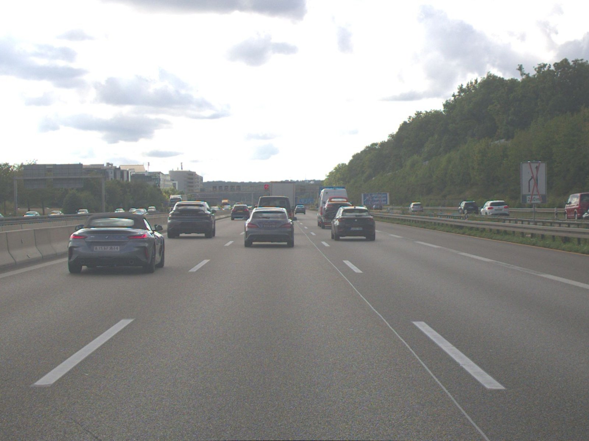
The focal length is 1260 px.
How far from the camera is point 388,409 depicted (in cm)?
950

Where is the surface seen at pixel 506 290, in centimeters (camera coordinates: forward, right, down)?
(2210, 372, 123)

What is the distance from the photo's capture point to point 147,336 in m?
14.4

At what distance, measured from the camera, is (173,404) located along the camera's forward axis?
379 inches

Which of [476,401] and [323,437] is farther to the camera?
[476,401]

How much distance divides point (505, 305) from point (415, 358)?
7.05m

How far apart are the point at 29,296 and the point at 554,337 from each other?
365 inches

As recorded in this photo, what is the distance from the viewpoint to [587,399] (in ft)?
32.7

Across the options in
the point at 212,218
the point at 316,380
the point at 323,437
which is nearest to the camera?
the point at 323,437

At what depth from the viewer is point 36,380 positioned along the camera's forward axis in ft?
35.6

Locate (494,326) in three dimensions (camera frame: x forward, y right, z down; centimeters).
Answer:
(1571, 249, 131)

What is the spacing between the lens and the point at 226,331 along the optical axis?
15012 mm

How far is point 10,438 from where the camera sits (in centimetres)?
824

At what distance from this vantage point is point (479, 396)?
10166mm

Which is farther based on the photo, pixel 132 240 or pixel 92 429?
pixel 132 240

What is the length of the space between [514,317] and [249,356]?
18.1 ft

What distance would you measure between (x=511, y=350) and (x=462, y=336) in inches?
54.6

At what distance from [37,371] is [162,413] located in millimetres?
2693

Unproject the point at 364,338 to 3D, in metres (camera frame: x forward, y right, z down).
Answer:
(14.36, 0.79, 1.34)

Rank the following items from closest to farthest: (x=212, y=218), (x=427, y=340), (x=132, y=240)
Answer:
(x=427, y=340) → (x=132, y=240) → (x=212, y=218)

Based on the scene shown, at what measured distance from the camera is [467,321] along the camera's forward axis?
652 inches

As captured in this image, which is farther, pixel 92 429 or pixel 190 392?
pixel 190 392

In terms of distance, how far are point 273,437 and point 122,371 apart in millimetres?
3404
